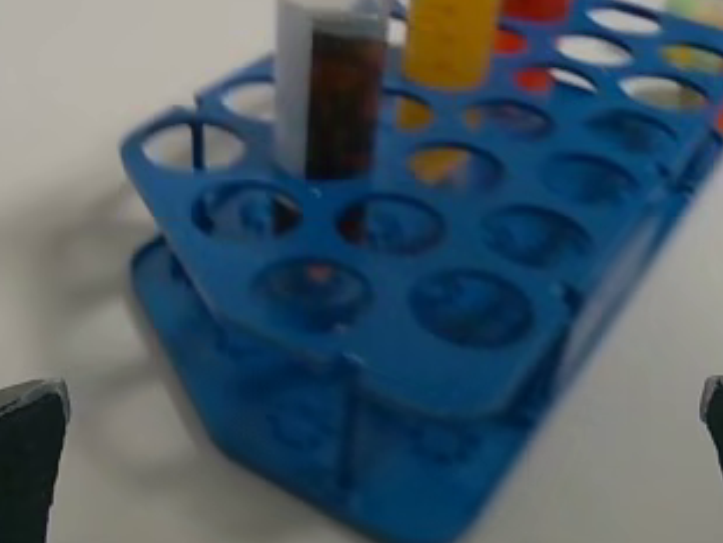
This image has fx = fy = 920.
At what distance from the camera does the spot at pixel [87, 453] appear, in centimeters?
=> 22.0 centimeters.
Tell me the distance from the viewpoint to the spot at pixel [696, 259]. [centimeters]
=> 31.0 centimeters.
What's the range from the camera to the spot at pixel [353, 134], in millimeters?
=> 237 millimeters.
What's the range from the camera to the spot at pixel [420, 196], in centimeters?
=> 24.1 centimeters.
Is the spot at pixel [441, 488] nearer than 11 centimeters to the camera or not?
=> No.
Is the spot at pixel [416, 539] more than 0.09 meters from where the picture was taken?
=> Yes.
